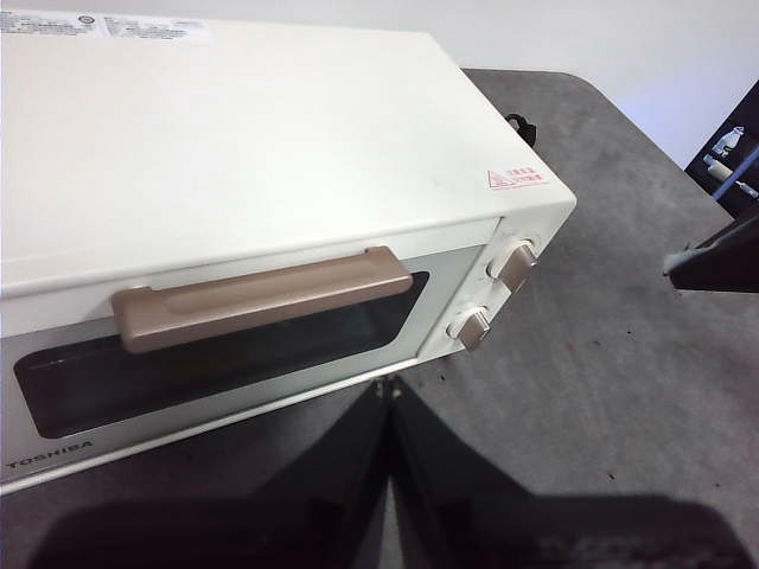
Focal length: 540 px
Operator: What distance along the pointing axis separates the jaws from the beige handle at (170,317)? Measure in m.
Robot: 0.097
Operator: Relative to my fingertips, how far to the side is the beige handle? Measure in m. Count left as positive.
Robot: 0.090
